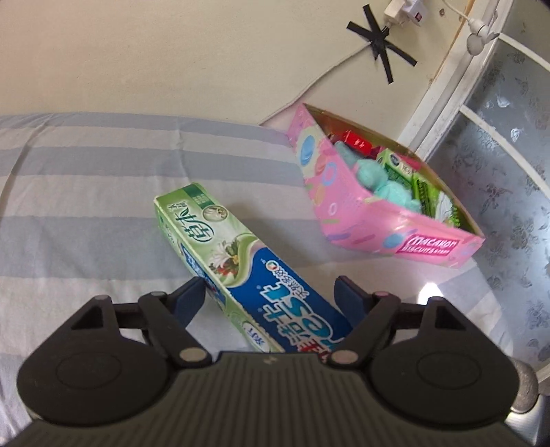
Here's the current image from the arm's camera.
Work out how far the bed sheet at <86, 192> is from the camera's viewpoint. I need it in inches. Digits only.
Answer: 7.6
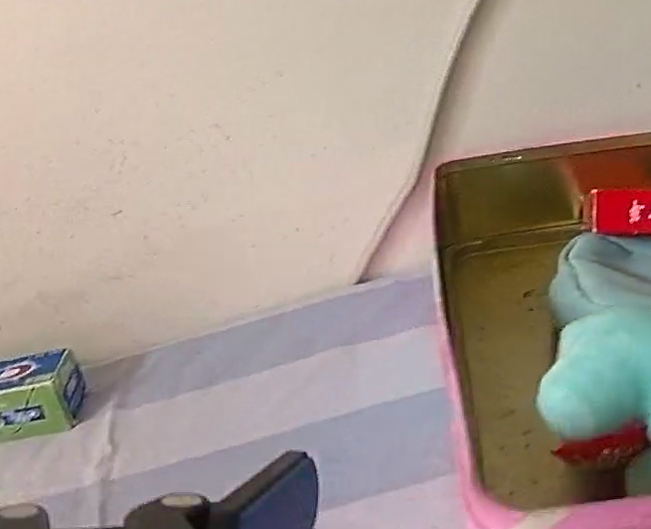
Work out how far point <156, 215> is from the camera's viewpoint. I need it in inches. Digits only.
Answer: 16.8
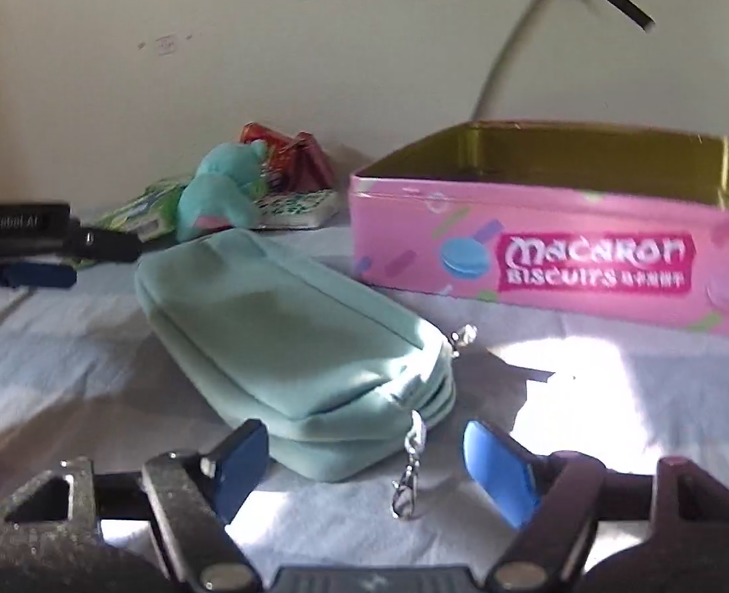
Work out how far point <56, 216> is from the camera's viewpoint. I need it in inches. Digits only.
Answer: 7.5
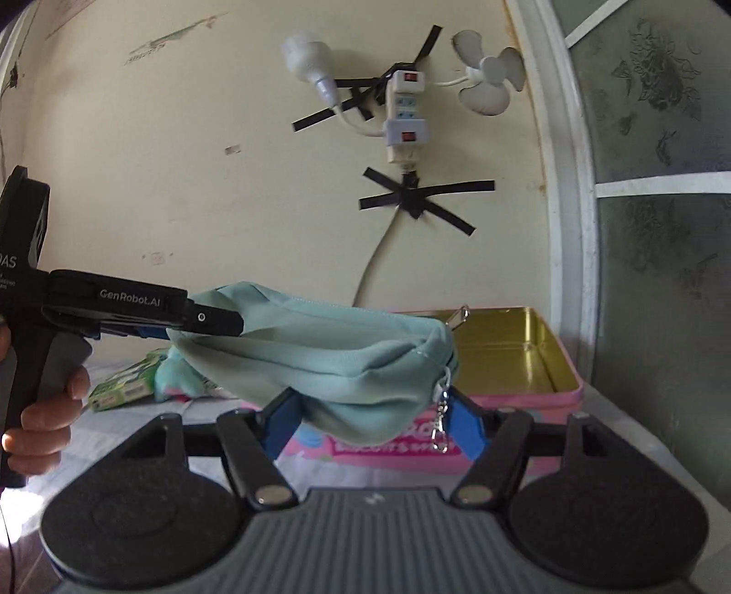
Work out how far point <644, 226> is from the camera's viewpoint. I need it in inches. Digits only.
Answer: 13.4
